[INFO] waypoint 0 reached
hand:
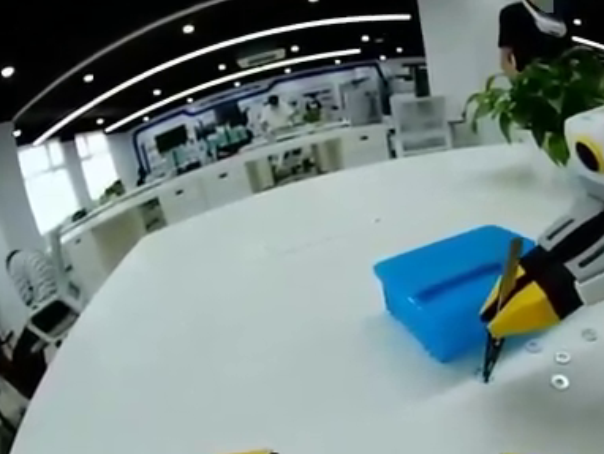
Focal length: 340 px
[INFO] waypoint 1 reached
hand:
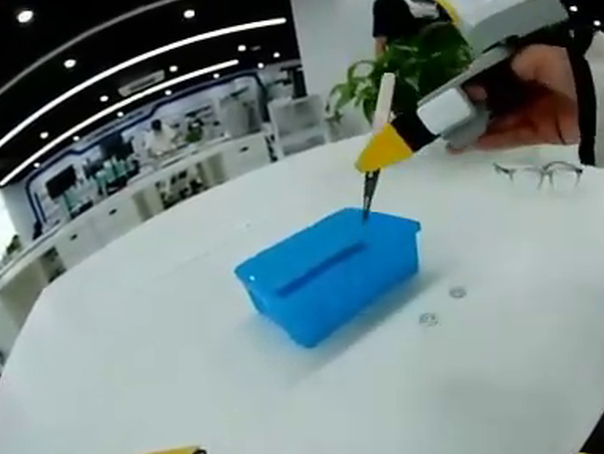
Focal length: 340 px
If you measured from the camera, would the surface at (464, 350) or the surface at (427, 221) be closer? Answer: That would be the surface at (464, 350).
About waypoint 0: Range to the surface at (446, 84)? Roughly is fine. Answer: Somewhere near 311 centimeters.
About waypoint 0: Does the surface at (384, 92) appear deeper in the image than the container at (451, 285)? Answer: yes
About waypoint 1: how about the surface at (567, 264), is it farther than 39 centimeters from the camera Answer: no
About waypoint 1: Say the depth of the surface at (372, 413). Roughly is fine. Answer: About 20 centimeters from the camera.
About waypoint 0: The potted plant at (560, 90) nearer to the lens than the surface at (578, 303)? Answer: no
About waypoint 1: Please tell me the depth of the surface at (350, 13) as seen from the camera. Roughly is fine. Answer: That's 272 centimeters.
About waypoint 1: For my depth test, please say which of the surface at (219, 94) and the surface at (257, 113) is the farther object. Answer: The surface at (219, 94) is the more distant one.
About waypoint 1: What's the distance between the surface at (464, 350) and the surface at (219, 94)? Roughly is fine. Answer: It comes to 595 centimeters.
